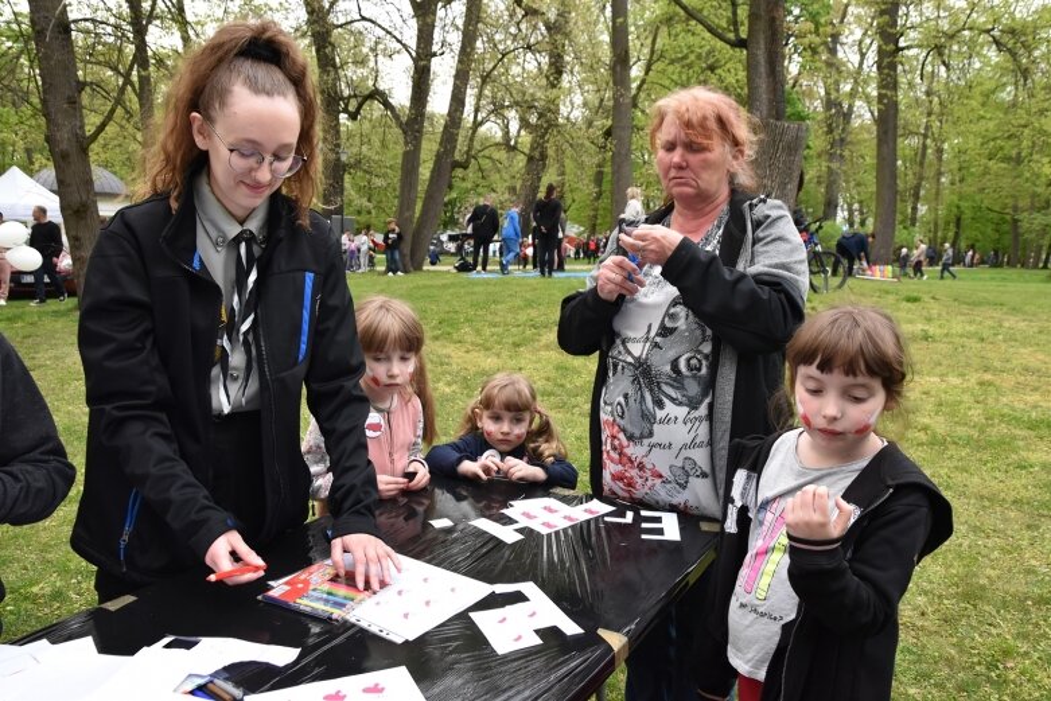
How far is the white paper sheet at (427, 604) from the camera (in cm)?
163.1
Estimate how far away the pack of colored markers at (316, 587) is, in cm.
164.3
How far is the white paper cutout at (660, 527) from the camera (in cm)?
212.0
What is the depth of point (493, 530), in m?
2.09
